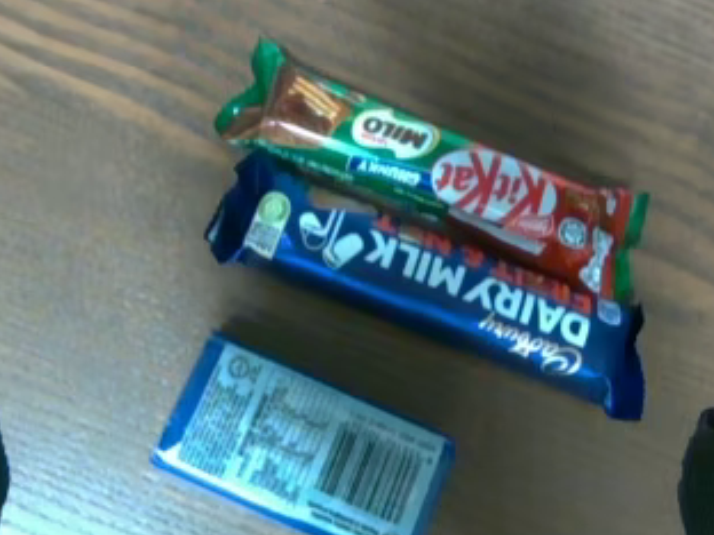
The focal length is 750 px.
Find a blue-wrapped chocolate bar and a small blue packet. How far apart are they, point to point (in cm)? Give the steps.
Blue-wrapped chocolate bar: pixel (426, 280), depth ≈ 22.5 cm
Small blue packet: pixel (282, 444), depth ≈ 20.2 cm
Difference in the image plane ≈ 5.9 cm
Depth difference = 22.5 - 20.2 = 2.3 cm
Total distance = sqrt(difference in the image plane^2 + depth difference^2) = sqrt(5.9^2 + 2.3^2) = 6.3 cm
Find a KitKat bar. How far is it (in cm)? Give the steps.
Location: (557, 222)
Edges: (245, 90), (628, 248)
Apparent size = sqrt((628 - 245)^2 + (248 - 90)^2) = 414 px
Physical size ≈ 13.3 cm
Distance from the camera = focal length * physical size / apparent size = 750 * 13.3 / 414 = 24.1 cm
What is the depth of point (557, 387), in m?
0.24
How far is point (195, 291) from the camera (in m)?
0.23
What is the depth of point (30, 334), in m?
0.22
